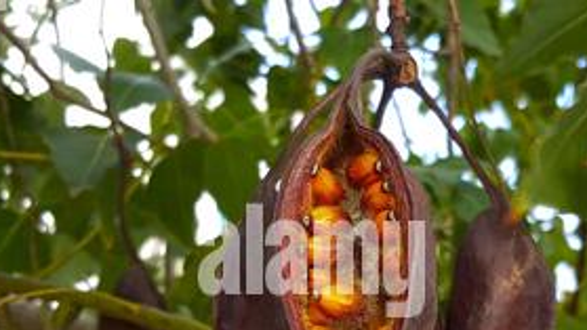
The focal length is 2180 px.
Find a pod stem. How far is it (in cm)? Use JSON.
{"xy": [468, 154], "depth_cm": 41.3}
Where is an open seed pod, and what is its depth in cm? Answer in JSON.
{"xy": [352, 314], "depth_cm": 40.8}
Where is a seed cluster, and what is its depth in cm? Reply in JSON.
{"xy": [333, 301], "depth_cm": 40.8}
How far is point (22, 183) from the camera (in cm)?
66.4
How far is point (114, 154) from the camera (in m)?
0.60
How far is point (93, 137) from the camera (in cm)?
59.8
